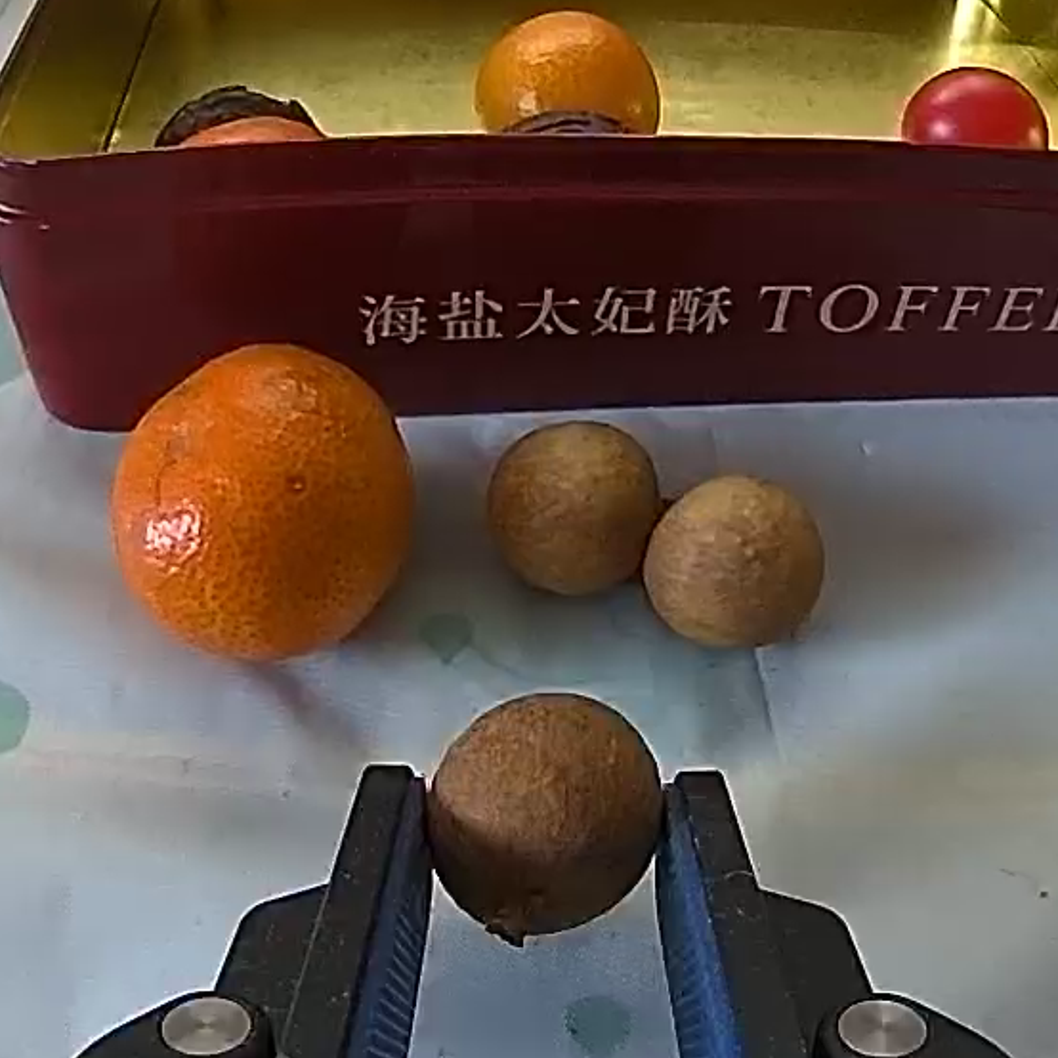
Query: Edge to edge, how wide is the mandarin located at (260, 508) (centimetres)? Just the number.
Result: 3.9
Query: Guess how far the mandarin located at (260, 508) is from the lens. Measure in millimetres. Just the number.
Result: 137
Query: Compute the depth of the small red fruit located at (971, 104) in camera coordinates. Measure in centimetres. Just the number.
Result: 22.1
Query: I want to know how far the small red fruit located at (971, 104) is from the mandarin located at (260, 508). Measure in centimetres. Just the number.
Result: 16.9
